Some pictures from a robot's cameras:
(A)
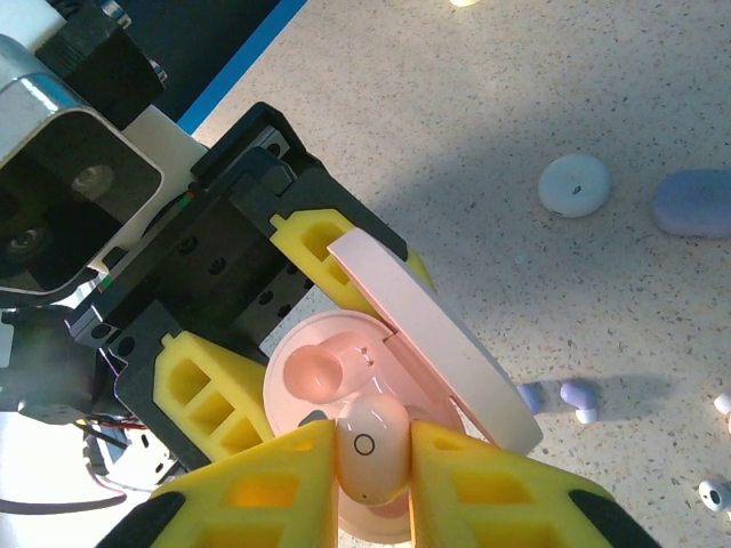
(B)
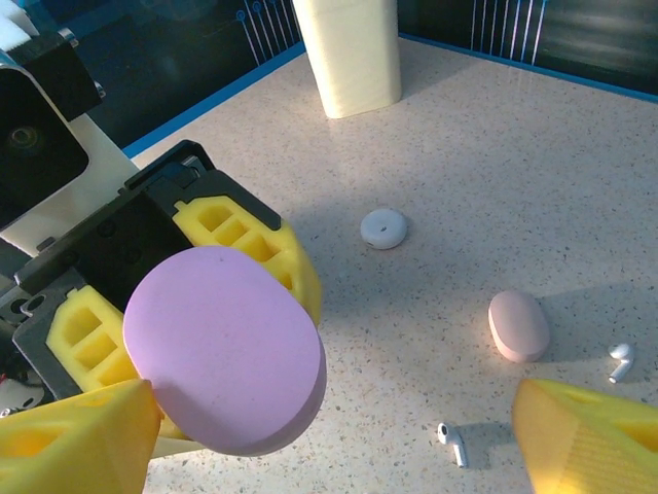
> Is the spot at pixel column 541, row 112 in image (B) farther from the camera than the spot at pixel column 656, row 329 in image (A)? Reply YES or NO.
YES
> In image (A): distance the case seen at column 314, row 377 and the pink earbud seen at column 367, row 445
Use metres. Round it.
0.04 meters
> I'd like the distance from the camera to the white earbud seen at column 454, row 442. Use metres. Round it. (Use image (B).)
0.30 meters
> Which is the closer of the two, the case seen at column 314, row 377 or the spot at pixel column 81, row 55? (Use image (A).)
the spot at pixel column 81, row 55
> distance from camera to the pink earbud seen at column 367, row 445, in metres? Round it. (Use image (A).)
0.08 meters
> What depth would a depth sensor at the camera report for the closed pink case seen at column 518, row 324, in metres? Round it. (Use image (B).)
0.32 meters
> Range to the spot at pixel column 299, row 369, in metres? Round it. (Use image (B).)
0.09 meters
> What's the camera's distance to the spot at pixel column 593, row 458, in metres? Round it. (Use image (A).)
0.28 meters
